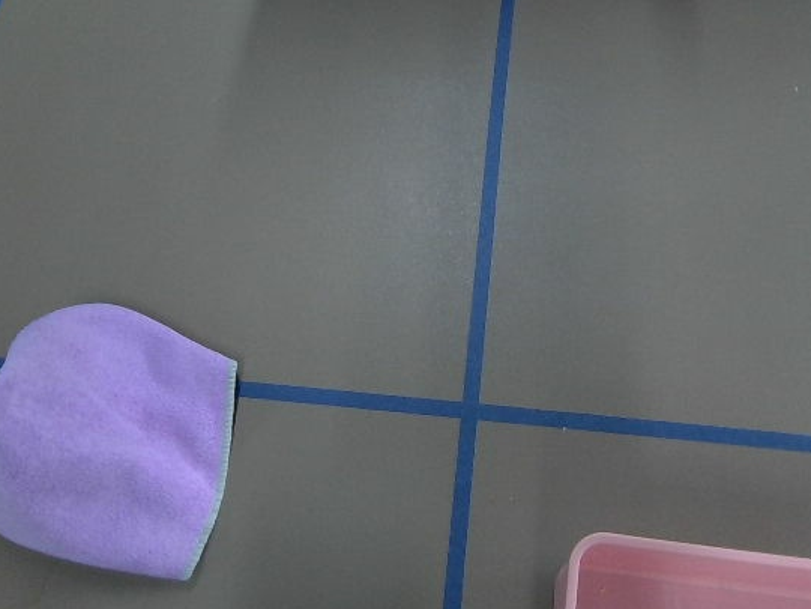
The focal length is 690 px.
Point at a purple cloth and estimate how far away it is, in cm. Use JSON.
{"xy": [105, 426], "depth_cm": 38.9}
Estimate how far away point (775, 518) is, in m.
0.394
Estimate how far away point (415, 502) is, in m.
0.402
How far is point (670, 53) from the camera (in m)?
0.508
